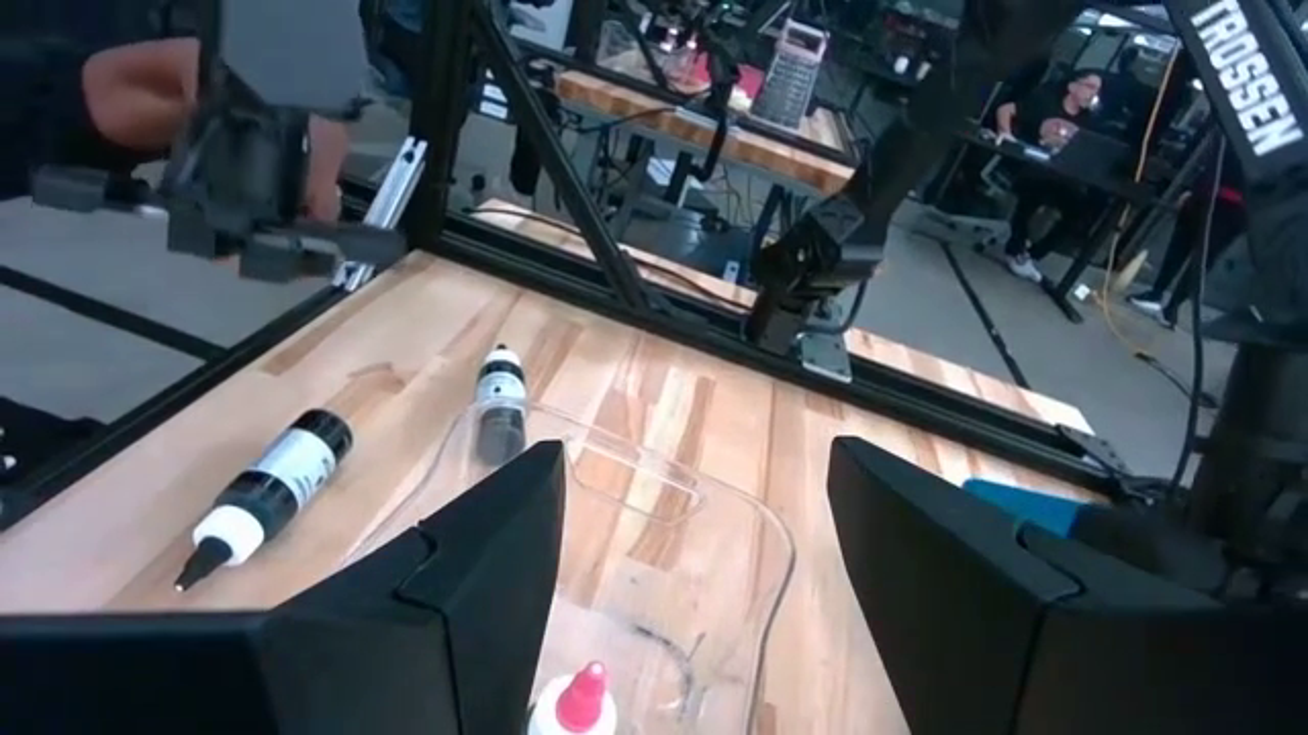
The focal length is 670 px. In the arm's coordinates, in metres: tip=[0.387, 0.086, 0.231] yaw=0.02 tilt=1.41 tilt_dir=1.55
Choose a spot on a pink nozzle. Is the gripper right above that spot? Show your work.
Pink nozzle: at (587, 701)
Where the gripper would land: below the picture
Gap right in the picture ≈ 0.001 m
Gap up in the picture ≈ 0.041 m
Picture right, in the arm's axes = (cos(yaw), sin(yaw)) = (cos(0.02), sin(0.02)) = (1.000, 0.020)
Picture up, in the arm's axes = (-sin(yaw), cos(yaw)) = (-0.020, 1.000)
Move = gap right * picture right + gap up * picture up = 0.001 * (1.000, 0.020) + 0.041 * (-0.020, 1.000) = (0.000, 0.041) m
Goal = tip + move = (0.387, 0.086) + (0.000, 0.041) = (0.387, 0.127) m
Length of the move = sqrt(0.000^2 + 0.041^2) = 0.041 m
Lined up (within 0.02 m)? 0.041 >= 0.02, so no
